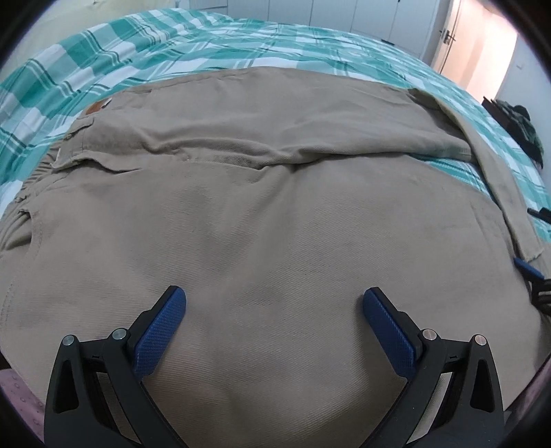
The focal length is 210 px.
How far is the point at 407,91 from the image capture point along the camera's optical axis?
294 mm

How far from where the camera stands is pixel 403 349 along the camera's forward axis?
6.0 cm

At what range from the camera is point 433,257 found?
114 millimetres

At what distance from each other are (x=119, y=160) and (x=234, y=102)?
140 millimetres

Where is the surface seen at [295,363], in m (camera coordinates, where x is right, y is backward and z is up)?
(0.010, -0.086, -0.063)

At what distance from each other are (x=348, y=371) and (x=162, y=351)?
8.7 cm

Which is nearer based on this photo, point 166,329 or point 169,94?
point 166,329

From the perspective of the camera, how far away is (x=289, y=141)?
0.161m

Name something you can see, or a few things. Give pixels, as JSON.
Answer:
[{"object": "cream pillow", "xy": [44, 37]}, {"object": "bed", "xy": [240, 44]}, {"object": "metal handle", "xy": [448, 35]}]

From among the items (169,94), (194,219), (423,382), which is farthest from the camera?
(169,94)

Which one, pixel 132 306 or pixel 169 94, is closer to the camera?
pixel 132 306

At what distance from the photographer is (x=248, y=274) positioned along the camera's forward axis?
104 mm

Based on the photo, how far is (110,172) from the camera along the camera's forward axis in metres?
0.134

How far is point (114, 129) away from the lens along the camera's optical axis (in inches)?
5.76

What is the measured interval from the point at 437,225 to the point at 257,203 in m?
0.139

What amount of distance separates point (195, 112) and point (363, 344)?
0.252m

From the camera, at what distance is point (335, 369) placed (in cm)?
8.4

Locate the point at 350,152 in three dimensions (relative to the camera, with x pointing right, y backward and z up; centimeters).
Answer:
(6.5, -16.5, 6.4)
